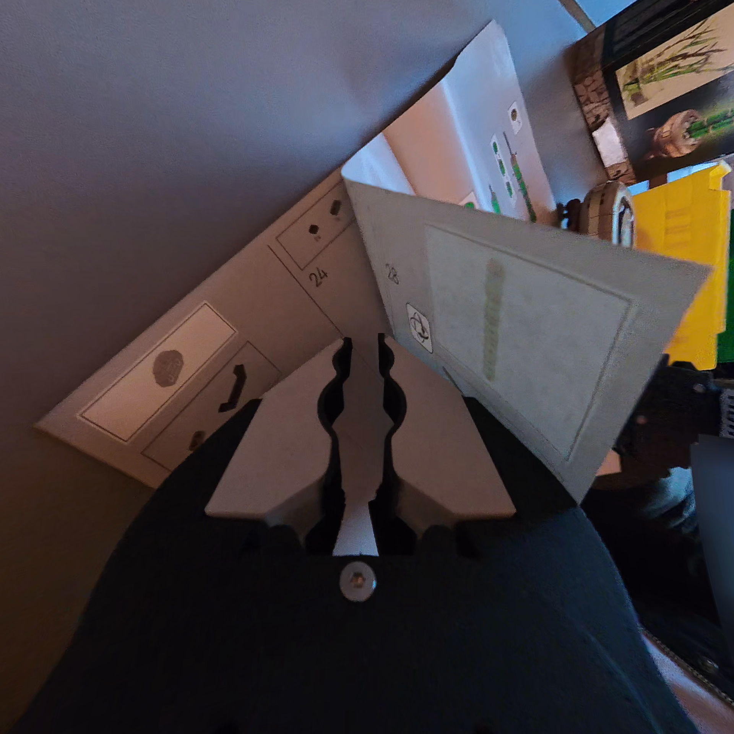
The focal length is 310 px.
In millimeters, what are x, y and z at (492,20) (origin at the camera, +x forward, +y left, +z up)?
(234, -96, 263)

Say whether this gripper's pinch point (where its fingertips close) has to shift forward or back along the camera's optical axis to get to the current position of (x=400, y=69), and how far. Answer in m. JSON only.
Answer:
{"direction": "forward", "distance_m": 0.023}

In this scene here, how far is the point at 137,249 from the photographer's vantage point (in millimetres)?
103

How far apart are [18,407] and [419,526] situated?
115mm

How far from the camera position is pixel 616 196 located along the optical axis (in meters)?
0.276

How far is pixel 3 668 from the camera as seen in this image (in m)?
0.088

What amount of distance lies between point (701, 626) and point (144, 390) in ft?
1.656

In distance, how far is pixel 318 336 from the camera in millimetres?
148

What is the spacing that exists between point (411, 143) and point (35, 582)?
9.59 inches

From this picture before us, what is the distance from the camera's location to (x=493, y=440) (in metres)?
0.080

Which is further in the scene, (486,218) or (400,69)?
(400,69)

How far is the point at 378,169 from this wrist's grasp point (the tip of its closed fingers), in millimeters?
92

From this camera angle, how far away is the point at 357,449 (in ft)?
0.547

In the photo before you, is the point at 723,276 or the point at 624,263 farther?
the point at 723,276

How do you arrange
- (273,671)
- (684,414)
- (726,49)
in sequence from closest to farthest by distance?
(273,671), (684,414), (726,49)

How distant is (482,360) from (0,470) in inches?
5.66

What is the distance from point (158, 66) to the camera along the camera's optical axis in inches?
4.11

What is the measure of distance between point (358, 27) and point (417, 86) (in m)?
0.045

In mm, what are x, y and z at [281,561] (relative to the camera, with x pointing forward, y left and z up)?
(53, 15, -33)

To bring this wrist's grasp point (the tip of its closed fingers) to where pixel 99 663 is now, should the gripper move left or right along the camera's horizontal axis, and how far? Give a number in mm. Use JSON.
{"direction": "left", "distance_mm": 38}

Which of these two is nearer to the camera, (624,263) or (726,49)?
(624,263)

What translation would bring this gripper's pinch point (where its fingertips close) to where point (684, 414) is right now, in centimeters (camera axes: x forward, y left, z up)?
(5.6, -21.5, -4.6)

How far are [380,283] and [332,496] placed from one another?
0.365 ft

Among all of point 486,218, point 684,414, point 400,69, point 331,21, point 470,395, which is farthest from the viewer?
point 684,414

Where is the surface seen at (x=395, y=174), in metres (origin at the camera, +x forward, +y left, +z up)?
(0.172, -0.016, 0.108)

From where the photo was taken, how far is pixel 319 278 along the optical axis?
0.147 metres

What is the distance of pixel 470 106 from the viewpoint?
21.7 cm
